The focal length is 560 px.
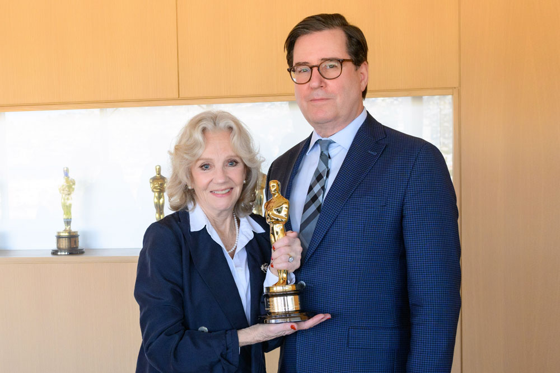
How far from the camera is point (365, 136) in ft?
5.36

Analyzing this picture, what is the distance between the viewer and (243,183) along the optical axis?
1771 millimetres

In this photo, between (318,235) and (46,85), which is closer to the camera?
(318,235)

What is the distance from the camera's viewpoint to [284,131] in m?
3.38

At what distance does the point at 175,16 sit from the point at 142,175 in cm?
102

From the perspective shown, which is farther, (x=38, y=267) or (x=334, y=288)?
(x=38, y=267)

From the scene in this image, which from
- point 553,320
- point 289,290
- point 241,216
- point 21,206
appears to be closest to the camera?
point 289,290

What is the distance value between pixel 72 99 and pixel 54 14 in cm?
49

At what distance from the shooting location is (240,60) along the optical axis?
121 inches

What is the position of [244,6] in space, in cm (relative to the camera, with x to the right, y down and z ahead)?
(-19, -98, 305)

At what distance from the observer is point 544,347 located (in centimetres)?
284

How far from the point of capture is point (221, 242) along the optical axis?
1649mm

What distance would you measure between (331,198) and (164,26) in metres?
1.98

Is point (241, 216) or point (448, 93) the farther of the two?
point (448, 93)

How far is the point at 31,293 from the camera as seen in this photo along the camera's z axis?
3225 mm

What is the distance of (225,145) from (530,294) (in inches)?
77.3

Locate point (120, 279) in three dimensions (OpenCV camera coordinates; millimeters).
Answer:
(-899, 523, 3162)

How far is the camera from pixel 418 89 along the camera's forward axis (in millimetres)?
2934

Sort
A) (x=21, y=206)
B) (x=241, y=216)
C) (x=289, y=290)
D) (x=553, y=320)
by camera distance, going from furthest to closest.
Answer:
(x=21, y=206) → (x=553, y=320) → (x=241, y=216) → (x=289, y=290)

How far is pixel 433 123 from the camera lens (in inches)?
124

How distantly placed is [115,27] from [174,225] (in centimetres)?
194

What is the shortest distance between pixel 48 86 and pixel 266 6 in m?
1.33

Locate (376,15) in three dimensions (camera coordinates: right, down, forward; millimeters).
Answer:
(505, -893, 2941)
